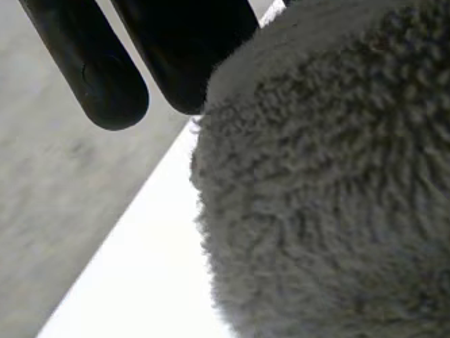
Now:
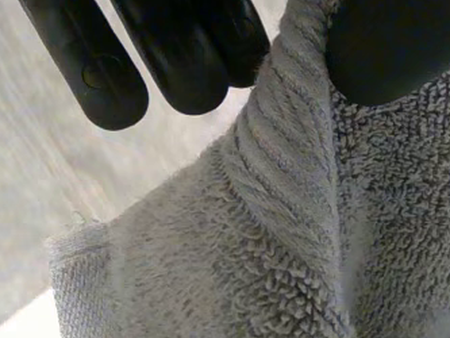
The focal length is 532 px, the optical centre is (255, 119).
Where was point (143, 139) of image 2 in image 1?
[0, 226]
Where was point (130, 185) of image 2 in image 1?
[0, 298]
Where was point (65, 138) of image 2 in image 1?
out of view
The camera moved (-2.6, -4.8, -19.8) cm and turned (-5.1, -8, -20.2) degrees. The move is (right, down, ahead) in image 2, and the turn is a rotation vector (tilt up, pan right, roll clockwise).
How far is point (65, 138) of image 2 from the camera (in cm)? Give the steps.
Match in image 1: out of view, so can't triangulate
Depth ≈ 66.0 cm
